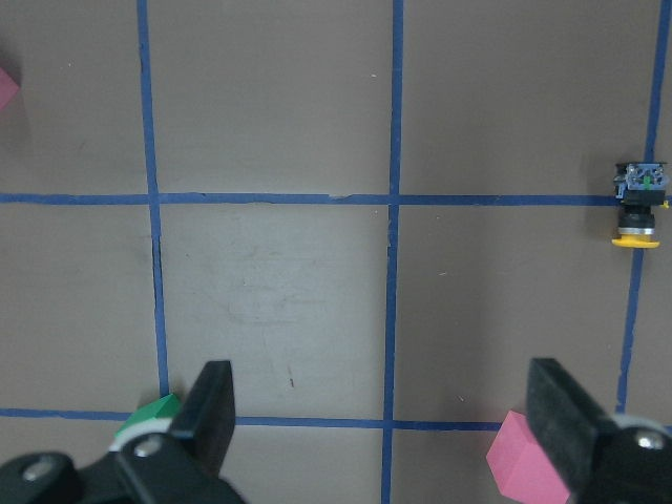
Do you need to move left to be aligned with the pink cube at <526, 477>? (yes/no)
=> no
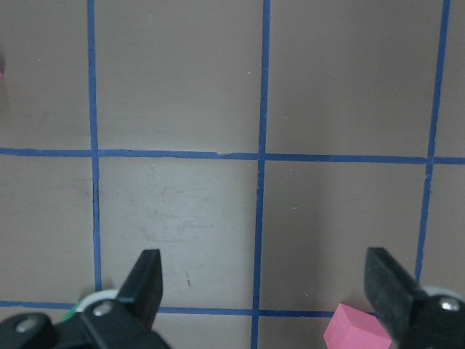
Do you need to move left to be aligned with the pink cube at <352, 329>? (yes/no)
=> no
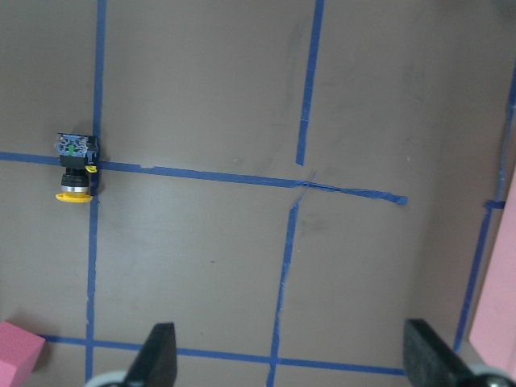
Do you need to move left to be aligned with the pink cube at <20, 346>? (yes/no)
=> yes
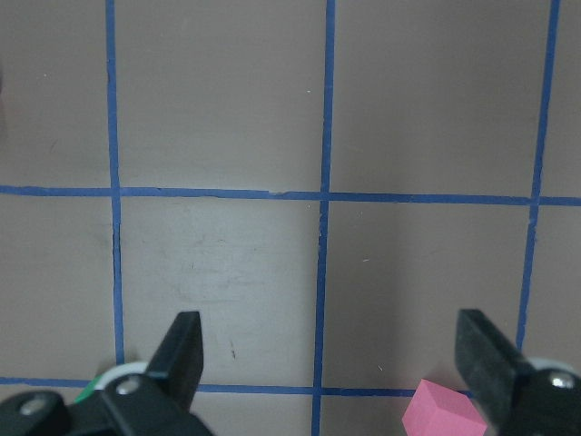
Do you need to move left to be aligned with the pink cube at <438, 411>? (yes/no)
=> no
